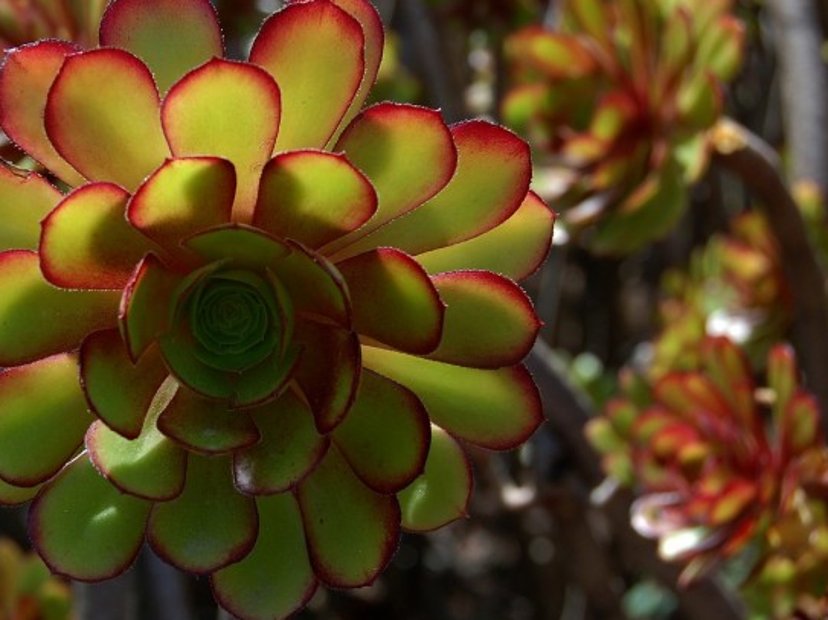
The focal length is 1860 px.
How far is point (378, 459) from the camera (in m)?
0.446
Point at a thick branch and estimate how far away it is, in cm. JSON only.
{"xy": [644, 552], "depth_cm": 72.2}
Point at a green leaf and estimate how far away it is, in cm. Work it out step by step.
Pixel: (467, 396)
Edge pixels: (362, 357), (539, 424)
Apparent size = √((539 − 362)² + (424 − 357)²) = 189 px
True size ≈ 4.7 cm
Distance from the camera = focal length × true size ÷ apparent size = 1860 × 4.7 ÷ 189 = 46.3 cm
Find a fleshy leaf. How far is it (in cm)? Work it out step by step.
Pixel: (464, 194)
Edge pixels: (343, 255), (525, 143)
Apparent size = √((525 − 343)² + (255 − 143)²) = 214 px
True size ≈ 5.1 cm
Distance from the camera = focal length × true size ÷ apparent size = 1860 × 5.1 ÷ 214 = 44.3 cm
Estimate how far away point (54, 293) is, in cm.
44.8
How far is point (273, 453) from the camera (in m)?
0.447
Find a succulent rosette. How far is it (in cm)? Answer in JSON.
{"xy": [229, 297], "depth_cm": 45.0}
